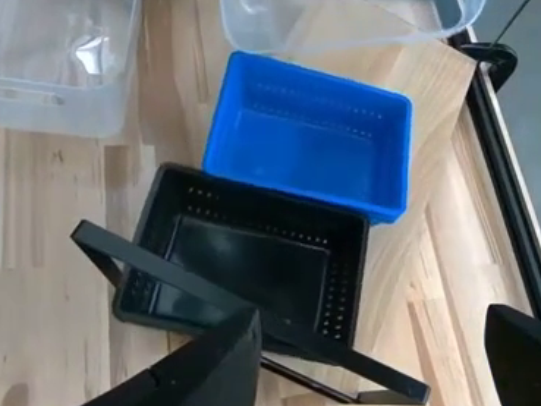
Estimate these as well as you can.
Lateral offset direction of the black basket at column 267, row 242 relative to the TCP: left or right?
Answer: left
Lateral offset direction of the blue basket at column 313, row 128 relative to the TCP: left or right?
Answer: left
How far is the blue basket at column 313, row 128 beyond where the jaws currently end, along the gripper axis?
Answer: about 35.5 centimetres
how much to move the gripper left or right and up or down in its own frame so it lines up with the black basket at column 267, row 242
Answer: left: 6.7 centimetres; down: 8.5 centimetres
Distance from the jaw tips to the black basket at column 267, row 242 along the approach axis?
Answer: about 28.2 centimetres
